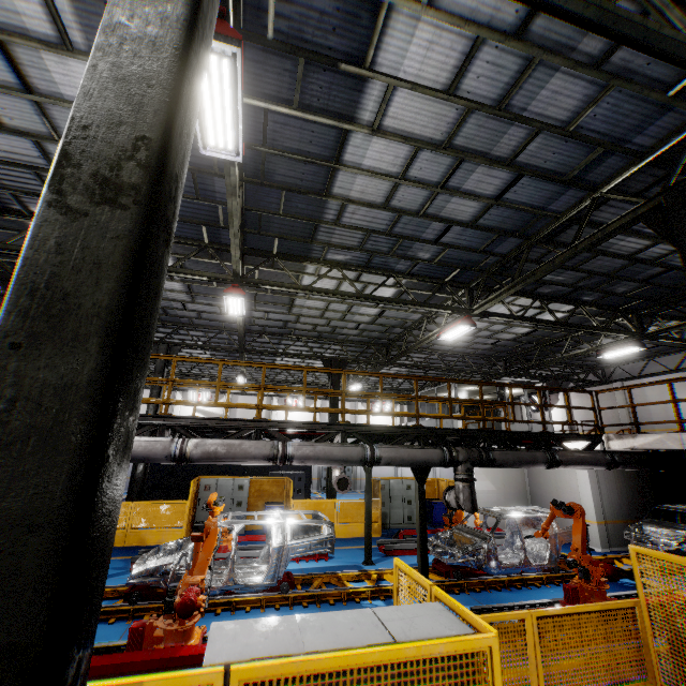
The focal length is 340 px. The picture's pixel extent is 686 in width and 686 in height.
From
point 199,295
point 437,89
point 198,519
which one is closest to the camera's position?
point 437,89

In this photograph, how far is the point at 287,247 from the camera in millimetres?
10016

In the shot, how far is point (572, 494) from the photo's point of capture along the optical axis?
1486cm

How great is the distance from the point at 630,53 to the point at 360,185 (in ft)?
15.3

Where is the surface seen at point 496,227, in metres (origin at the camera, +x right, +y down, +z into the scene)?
(4.00, -2.99, 8.91)

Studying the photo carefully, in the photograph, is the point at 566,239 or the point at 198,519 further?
the point at 198,519

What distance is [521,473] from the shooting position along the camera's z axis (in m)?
17.4

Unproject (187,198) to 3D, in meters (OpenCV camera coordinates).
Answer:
(-3.66, -3.39, 8.05)

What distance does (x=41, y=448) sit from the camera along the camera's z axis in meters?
1.20

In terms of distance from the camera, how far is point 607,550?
13430 millimetres

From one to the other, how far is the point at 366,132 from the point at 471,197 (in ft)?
9.75

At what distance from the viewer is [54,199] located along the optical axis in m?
1.45

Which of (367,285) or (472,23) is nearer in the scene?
(472,23)

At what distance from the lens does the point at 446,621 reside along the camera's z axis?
9.64 ft

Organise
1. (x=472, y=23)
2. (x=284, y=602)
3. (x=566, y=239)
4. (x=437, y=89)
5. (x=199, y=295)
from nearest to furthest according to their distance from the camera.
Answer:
(x=472, y=23)
(x=437, y=89)
(x=284, y=602)
(x=566, y=239)
(x=199, y=295)

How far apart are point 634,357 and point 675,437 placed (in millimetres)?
14826

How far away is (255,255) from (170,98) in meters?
8.70

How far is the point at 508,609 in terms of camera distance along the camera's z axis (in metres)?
7.64

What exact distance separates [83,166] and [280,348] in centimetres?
1888

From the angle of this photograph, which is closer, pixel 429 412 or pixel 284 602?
pixel 284 602

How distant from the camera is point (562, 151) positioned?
21.7ft

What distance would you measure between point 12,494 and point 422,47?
654cm

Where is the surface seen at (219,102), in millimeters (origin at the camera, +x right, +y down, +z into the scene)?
(-1545, -3004, 4281)
